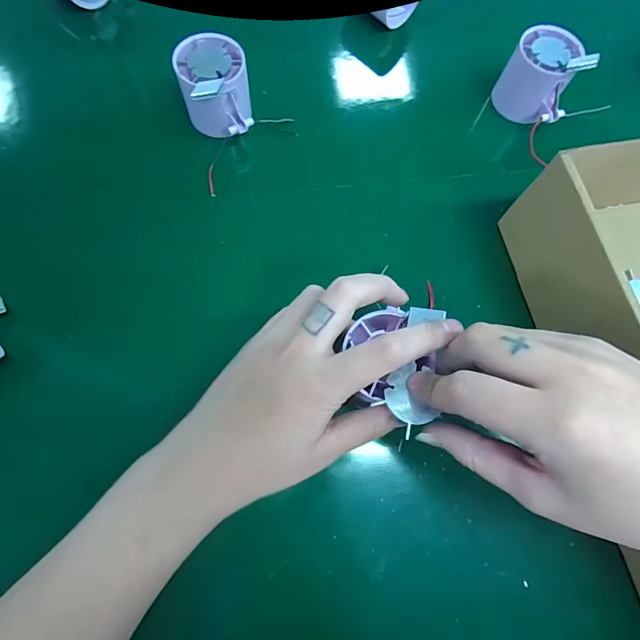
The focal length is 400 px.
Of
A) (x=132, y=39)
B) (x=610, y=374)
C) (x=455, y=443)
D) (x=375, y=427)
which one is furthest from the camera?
(x=132, y=39)

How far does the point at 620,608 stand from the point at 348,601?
0.545 feet

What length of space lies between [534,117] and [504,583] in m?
0.37

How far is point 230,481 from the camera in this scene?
8.09 inches

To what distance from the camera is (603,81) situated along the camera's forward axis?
72.0 centimetres

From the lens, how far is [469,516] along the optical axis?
250mm

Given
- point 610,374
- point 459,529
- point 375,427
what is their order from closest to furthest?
point 610,374, point 375,427, point 459,529

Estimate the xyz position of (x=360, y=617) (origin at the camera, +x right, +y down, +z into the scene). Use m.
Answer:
(0.024, 0.175, 0.234)

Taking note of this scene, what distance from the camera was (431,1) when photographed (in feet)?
2.63

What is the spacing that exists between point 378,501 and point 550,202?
0.22m

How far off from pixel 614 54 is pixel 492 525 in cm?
84.7

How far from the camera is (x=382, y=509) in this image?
0.823 feet

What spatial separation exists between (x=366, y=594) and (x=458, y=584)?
5.6cm

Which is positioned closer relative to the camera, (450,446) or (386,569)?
(450,446)

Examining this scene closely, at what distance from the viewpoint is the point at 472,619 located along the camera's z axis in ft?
0.77

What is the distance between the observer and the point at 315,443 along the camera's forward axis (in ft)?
0.68

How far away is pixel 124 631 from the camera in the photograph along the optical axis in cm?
19.5

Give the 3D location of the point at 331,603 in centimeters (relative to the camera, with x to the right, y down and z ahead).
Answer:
(0.7, 16.9, 23.7)

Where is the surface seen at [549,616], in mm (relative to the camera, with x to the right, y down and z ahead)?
(137, 176, 237)

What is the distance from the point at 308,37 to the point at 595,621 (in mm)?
566

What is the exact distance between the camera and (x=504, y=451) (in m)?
0.18

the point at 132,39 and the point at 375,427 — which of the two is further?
the point at 132,39
